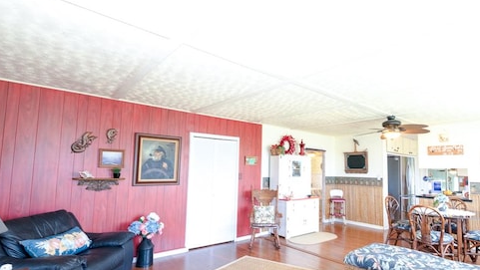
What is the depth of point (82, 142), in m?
3.45
